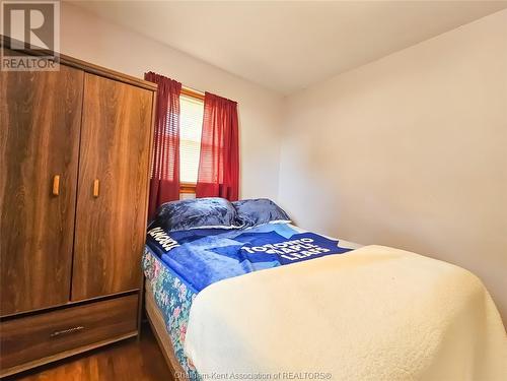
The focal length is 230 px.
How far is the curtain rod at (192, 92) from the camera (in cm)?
236.3
